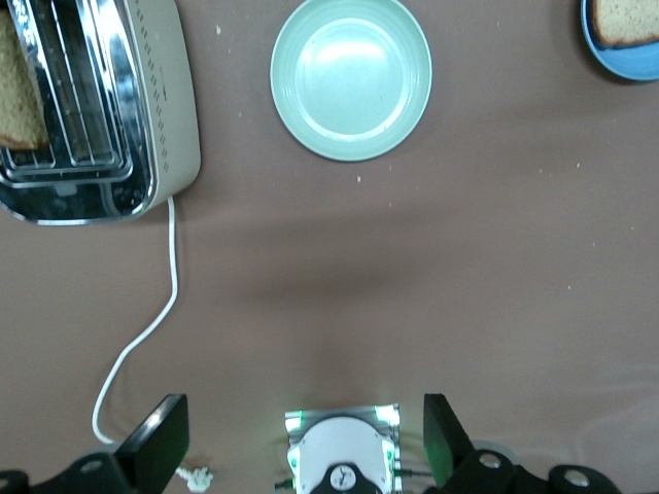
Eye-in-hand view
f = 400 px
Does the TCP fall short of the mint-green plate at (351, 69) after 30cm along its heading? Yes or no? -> Yes
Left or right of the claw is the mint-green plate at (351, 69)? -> Right
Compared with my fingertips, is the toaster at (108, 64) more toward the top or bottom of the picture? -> Top
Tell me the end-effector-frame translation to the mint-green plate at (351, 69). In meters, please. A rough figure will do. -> 0.03m to the right / 0.26m up / 0.36m forward
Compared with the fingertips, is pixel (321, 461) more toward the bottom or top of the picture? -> Bottom
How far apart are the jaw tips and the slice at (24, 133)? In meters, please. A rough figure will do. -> 0.35m
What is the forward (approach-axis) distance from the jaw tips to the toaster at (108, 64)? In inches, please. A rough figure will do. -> 7in
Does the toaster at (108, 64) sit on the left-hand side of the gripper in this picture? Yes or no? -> Yes
